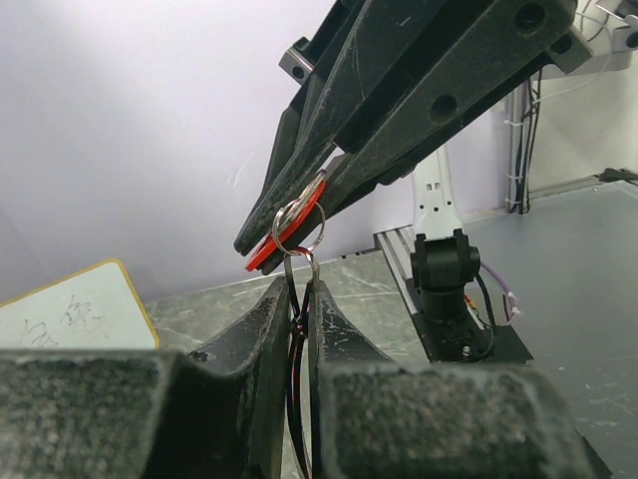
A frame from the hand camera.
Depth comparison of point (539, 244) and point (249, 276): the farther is point (249, 276).
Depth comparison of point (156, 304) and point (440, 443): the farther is point (156, 304).
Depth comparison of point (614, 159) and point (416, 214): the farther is point (614, 159).
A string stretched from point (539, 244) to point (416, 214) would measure 33 centimetres.
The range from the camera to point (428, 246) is 50 centimetres.
